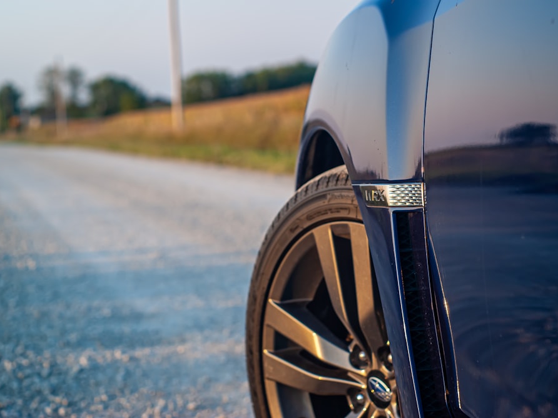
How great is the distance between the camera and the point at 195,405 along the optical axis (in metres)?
2.61

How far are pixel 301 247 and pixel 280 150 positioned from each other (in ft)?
44.8

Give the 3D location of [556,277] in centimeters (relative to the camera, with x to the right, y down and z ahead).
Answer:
(44, 11, 105)

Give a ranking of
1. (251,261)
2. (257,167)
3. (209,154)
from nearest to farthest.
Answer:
(251,261), (257,167), (209,154)

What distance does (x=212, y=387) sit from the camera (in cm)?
278

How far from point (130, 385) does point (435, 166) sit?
1.97m

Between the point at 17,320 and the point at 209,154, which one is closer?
the point at 17,320

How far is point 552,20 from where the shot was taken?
1.08 meters

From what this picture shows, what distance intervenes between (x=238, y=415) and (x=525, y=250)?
168 cm

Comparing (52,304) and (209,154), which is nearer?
(52,304)

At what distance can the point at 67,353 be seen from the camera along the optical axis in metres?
3.22

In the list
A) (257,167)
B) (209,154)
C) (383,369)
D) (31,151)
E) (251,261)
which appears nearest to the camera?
(383,369)

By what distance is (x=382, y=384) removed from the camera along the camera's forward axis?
160 centimetres

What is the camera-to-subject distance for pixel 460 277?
1261 millimetres

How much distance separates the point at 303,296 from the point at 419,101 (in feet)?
2.27

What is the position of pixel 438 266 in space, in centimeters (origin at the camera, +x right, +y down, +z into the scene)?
(32, 12, 132)

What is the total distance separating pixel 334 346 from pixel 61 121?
80927 mm

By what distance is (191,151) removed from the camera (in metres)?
17.8

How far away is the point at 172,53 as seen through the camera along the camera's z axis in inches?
947

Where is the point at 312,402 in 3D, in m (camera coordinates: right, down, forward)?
(0.09, 0.54, 1.83)

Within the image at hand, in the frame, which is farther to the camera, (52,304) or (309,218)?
(52,304)

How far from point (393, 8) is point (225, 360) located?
2.01m

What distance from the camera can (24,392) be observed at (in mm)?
2772
